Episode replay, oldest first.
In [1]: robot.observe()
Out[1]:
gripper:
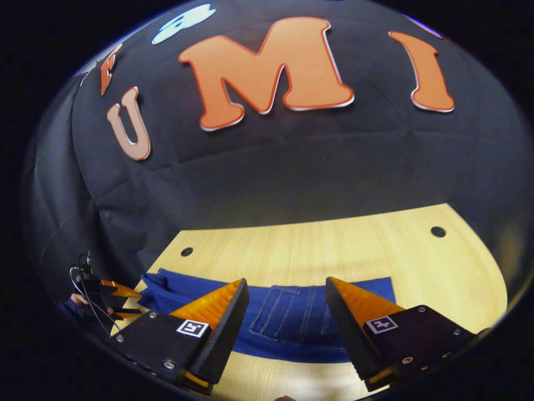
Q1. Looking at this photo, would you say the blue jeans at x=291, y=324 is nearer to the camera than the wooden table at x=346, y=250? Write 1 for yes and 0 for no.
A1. 1

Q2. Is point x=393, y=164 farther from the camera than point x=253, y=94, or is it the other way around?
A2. point x=393, y=164

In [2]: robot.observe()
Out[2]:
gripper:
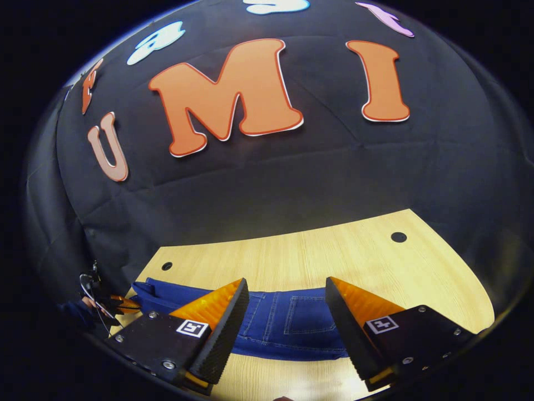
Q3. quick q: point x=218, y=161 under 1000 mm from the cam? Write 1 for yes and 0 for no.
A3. 1

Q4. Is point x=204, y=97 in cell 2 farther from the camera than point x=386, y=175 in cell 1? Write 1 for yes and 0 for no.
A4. 0

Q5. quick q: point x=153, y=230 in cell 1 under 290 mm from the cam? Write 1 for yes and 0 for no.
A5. 0

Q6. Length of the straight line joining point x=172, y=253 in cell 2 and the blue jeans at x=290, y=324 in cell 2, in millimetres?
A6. 593 mm

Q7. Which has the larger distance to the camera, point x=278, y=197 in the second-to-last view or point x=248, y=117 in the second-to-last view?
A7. point x=278, y=197 in the second-to-last view

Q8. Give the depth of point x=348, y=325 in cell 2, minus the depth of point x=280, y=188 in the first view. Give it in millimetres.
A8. -407 mm

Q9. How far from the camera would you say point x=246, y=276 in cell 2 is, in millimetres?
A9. 466 mm

